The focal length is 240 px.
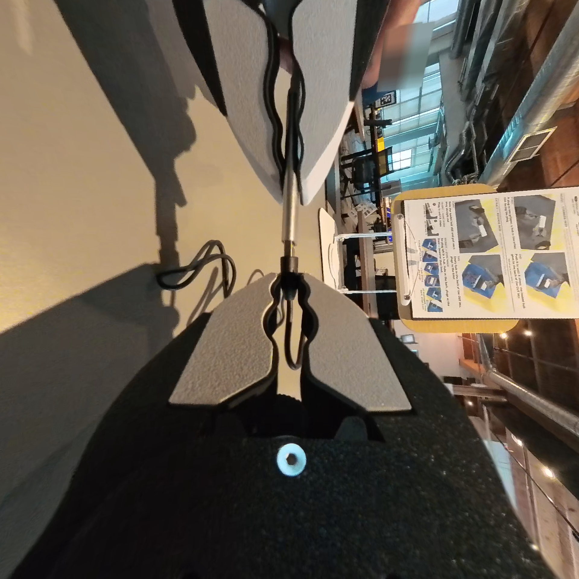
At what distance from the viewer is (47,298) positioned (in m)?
0.110

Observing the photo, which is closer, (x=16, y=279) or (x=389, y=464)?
(x=389, y=464)

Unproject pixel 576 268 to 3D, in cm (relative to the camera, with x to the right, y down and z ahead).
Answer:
(59.2, -4.3, 50.1)

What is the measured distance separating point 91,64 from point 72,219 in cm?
9.0

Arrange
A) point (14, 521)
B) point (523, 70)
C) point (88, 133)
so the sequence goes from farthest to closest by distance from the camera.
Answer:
point (523, 70)
point (88, 133)
point (14, 521)

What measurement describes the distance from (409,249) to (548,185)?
194.55 inches

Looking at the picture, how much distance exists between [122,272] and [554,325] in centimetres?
615.1

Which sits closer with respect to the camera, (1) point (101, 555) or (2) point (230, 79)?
(1) point (101, 555)

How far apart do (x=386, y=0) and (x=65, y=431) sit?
0.751 ft

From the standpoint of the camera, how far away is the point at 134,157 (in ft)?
0.501

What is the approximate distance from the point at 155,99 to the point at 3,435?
0.671ft

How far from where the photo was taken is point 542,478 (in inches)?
171.62

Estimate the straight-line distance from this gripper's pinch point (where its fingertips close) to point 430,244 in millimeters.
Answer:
534

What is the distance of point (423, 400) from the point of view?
6.7 centimetres

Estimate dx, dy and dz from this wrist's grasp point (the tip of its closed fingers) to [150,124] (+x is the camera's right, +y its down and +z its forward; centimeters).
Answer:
(-9.4, -10.4, 2.0)

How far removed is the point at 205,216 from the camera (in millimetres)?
206

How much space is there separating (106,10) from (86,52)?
3.8 cm

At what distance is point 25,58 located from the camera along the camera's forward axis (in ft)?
0.356

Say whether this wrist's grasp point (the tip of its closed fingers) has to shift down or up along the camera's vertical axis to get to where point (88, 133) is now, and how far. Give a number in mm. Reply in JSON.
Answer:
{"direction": "up", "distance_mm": 75}

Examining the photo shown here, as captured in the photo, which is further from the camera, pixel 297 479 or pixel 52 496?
pixel 52 496

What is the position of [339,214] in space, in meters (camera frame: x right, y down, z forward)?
(0.151, -0.226, 0.732)

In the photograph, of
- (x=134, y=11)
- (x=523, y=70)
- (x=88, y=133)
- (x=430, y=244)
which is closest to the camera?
(x=88, y=133)

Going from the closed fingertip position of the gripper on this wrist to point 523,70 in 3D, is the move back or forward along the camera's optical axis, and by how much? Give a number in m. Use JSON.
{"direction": "forward", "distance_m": 3.852}

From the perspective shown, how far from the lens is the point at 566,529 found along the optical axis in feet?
13.369

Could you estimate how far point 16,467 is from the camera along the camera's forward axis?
9.7 centimetres

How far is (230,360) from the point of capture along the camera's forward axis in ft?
0.248

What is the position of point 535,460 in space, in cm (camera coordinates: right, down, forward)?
(452.5, 314.7, 447.5)
